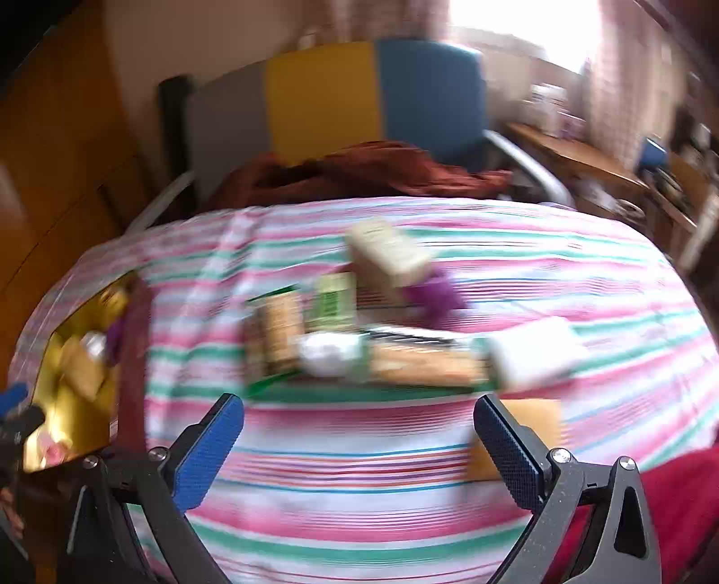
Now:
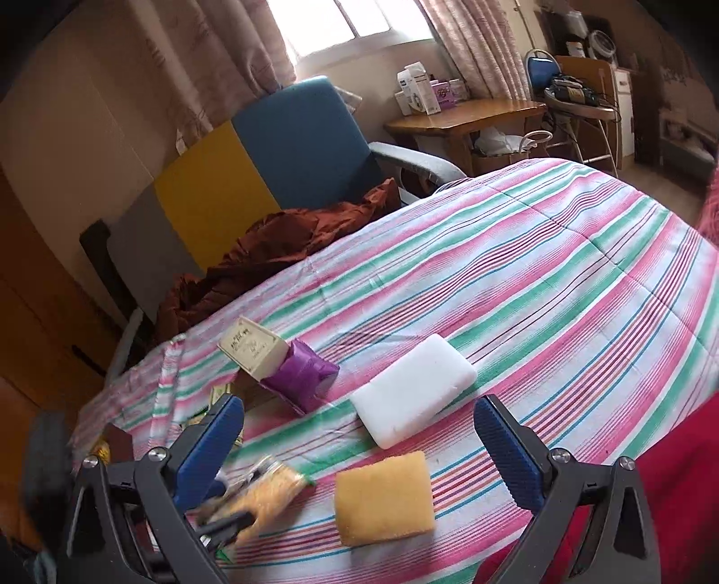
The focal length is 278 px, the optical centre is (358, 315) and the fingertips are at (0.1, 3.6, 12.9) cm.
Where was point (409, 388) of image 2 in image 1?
[542, 348]
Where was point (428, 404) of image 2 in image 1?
[554, 367]
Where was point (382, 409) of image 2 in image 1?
[519, 356]
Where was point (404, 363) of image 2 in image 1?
[538, 327]
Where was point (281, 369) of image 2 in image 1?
[426, 283]
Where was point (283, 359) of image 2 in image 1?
[429, 275]
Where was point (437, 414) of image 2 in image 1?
[553, 380]
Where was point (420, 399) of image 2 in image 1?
[550, 360]
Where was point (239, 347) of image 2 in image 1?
[375, 243]
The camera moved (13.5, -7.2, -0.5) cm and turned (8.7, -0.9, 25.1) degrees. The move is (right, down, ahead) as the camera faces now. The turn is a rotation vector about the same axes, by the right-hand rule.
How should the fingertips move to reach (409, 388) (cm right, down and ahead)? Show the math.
In image 1: (542, 348)
Lens distortion: too large to triangulate
Depth by eye ≈ 21.3 cm
Right of the camera ≈ 4.1 cm
Down from the camera ≈ 5.9 cm
Offset = (right, down, depth) - fingertips = (4.1, 5.9, 21.3) - (0.1, 3.6, 12.9) = (4.0, 2.3, 8.4) cm
Between the fingers? no
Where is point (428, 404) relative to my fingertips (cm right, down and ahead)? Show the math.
In image 1: (554, 367)
Lens distortion: too large to triangulate
Depth by eye ≈ 19.8 cm
Right of the camera ≈ 5.3 cm
Down from the camera ≈ 6.8 cm
Offset = (right, down, depth) - fingertips = (5.3, 6.8, 19.8) - (0.1, 3.6, 12.9) = (5.2, 3.2, 6.9) cm
Between the fingers? no
